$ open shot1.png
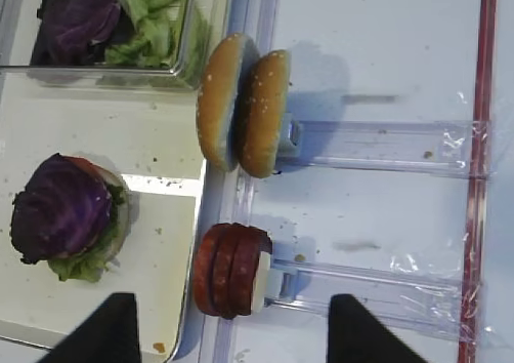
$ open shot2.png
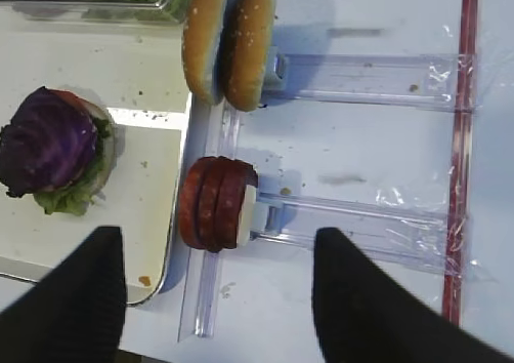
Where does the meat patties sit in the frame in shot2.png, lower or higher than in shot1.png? higher
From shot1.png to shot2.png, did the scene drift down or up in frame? up
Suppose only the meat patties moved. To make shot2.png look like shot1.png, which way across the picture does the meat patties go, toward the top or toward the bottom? toward the bottom
